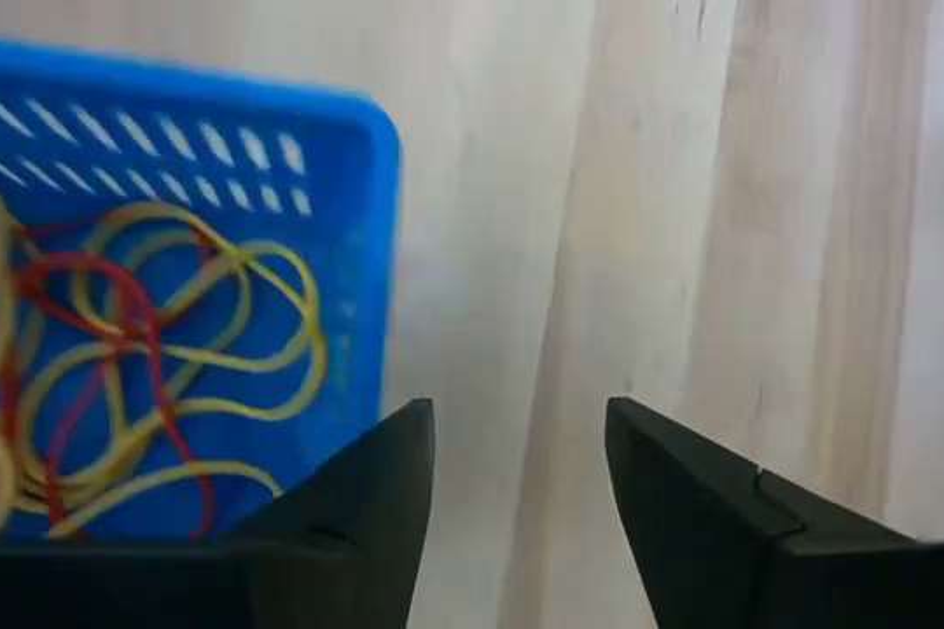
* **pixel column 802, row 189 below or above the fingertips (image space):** above
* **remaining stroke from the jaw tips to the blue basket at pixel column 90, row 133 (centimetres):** 2
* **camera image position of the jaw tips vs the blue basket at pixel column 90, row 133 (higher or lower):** lower
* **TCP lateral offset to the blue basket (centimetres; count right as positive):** -8
